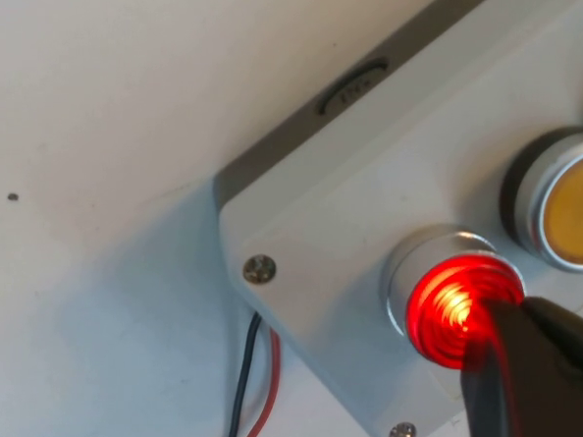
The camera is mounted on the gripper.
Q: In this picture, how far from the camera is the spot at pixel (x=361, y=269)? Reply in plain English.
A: It's 120 mm away.
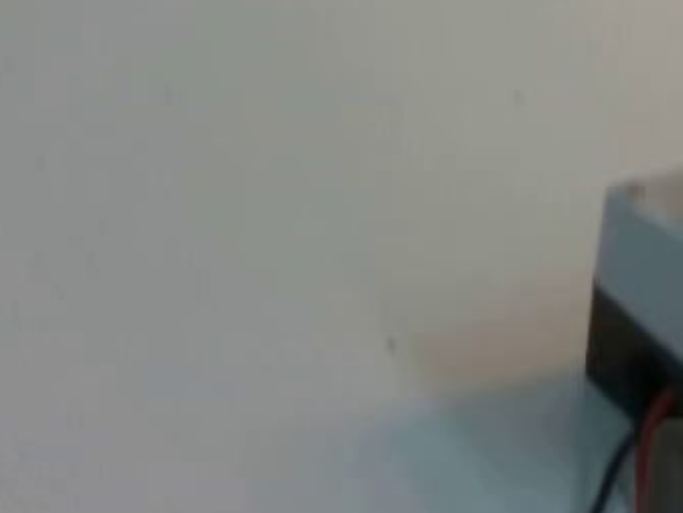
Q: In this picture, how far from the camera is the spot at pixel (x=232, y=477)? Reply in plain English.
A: It's 346 mm away.
